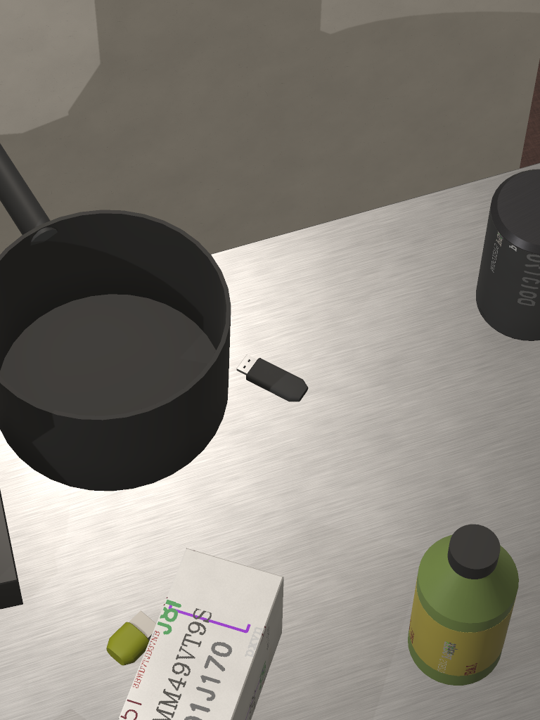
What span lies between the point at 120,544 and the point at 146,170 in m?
0.66

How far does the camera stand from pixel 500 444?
4.295 ft

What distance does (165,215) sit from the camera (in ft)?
6.26

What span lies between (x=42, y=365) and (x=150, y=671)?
29.3cm

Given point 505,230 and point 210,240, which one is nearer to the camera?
point 505,230

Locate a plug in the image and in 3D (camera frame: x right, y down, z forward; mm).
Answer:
(273, 379), at (2, 14, 1328)

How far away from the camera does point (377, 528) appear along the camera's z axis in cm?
127.1

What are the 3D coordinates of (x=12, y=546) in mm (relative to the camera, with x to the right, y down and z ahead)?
(-171, 124, 1261)

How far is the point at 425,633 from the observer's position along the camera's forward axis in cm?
117.1

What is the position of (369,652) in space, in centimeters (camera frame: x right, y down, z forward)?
(6.4, 18.8, 122.1)

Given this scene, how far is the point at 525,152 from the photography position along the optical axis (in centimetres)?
263.4

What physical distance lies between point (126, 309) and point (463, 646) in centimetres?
36.9

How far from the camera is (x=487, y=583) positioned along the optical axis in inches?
44.33

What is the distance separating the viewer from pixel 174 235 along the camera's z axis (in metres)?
1.30

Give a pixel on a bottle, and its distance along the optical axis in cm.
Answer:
(462, 606), 113.0 cm

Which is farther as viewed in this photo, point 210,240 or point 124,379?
point 210,240

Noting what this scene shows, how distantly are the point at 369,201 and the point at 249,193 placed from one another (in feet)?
0.49

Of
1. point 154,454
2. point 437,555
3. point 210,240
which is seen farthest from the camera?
point 210,240

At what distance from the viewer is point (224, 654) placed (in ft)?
3.71
